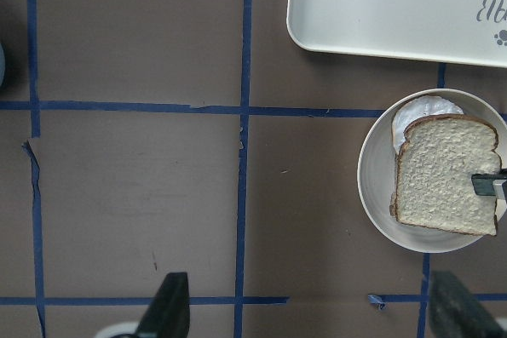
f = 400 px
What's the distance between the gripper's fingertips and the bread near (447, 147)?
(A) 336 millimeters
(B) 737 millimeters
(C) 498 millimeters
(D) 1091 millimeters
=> A
